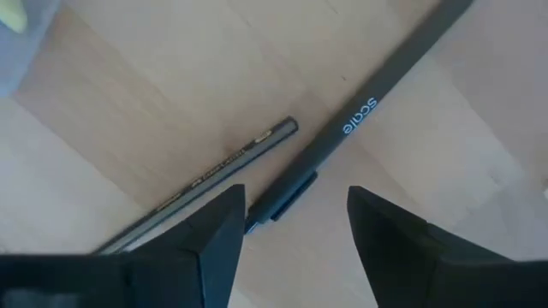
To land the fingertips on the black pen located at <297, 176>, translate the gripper 0.0cm left, 0.3cm up and 1.6cm forward.
